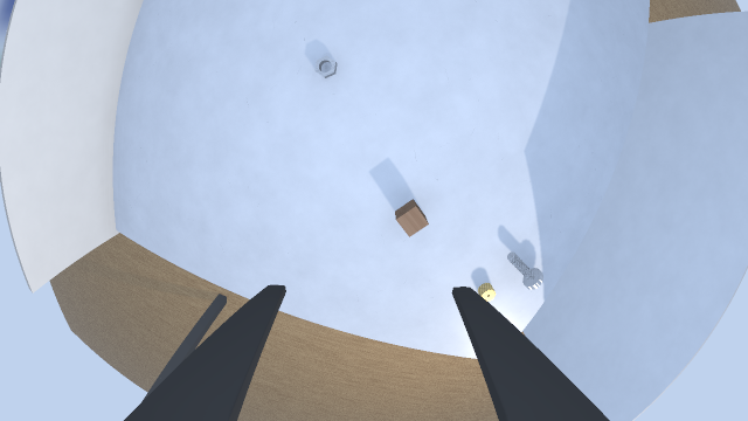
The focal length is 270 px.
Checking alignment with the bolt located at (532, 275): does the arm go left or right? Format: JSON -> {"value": "right"}
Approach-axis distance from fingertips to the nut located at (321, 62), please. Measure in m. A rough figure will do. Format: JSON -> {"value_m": 0.28}
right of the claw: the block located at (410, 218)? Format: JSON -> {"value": true}
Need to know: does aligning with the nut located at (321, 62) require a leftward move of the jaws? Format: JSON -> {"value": true}
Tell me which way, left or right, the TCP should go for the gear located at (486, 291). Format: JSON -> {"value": "right"}
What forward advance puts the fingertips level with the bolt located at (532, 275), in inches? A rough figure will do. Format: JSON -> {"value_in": 10}
